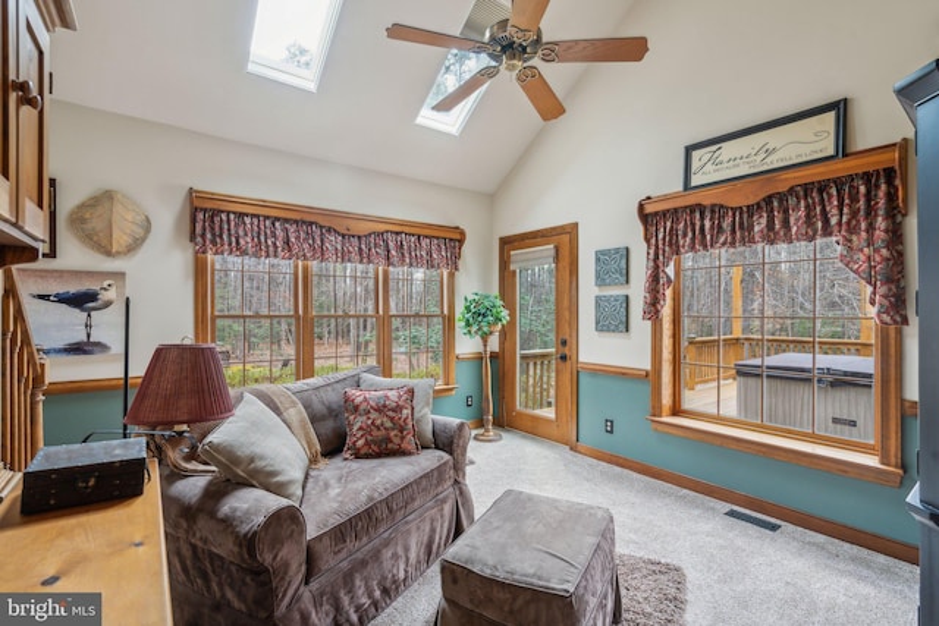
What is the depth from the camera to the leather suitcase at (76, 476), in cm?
128.0
